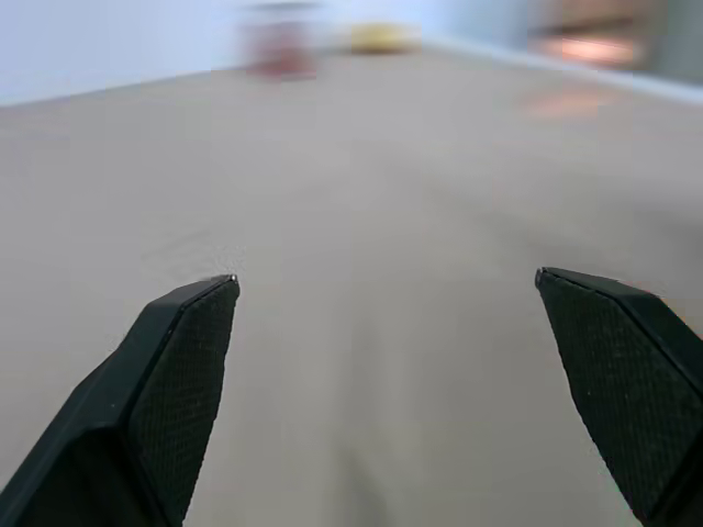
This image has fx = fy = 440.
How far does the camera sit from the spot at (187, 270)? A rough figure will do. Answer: Around 27 centimeters
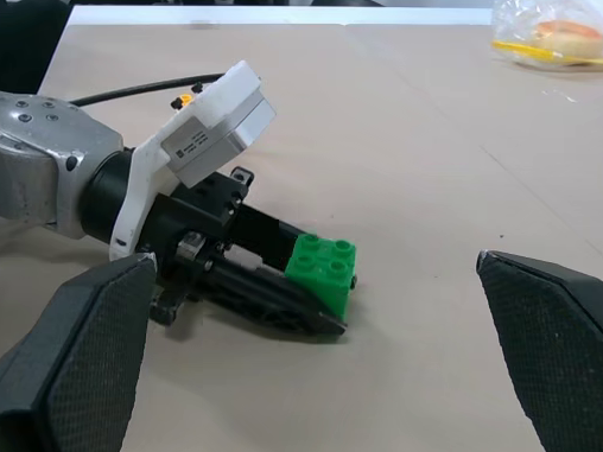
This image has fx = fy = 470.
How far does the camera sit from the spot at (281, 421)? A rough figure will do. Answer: Around 19 centimeters
